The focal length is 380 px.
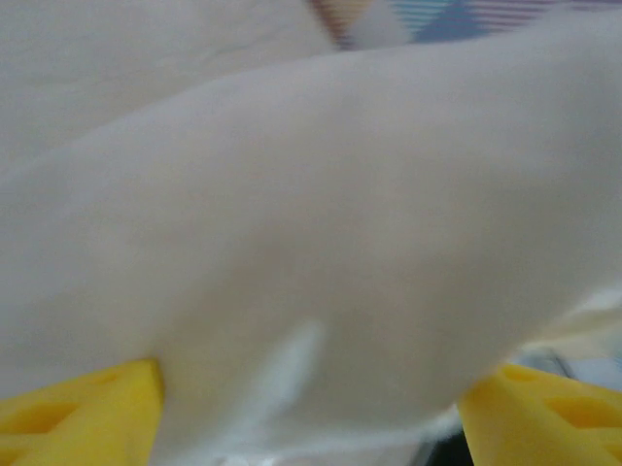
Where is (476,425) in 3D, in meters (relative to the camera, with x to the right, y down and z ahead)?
(0.039, 0.044, 0.086)

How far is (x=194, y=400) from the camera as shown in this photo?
3.78 inches

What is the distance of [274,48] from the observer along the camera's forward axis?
0.51m

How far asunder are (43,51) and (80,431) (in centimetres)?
39.1

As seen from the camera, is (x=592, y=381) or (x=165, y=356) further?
(x=592, y=381)

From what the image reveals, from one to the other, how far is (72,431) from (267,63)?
504mm

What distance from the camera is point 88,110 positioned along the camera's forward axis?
1.130ft

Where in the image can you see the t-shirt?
(321, 243)

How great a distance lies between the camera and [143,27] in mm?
406

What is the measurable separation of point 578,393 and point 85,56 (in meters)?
0.44

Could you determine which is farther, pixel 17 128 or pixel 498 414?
pixel 17 128

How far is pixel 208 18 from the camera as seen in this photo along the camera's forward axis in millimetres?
463

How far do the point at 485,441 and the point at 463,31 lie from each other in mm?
597

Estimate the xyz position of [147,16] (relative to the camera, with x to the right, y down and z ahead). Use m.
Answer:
(-0.173, -0.239, 0.413)

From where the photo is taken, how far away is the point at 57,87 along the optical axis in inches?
13.20

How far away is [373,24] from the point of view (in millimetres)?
615

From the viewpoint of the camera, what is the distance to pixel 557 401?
0.230 ft

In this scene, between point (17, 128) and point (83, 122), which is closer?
point (17, 128)
